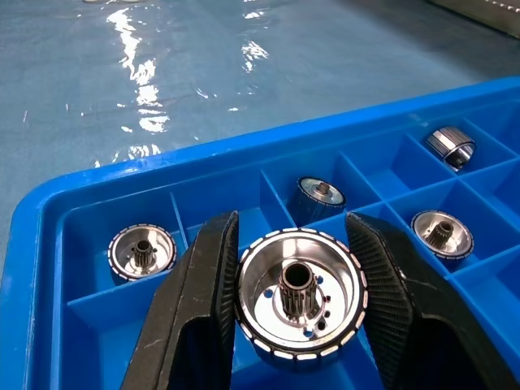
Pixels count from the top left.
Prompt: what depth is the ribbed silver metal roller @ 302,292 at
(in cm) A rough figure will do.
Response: 8 cm

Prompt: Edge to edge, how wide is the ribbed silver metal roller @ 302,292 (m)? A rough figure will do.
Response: 0.03 m

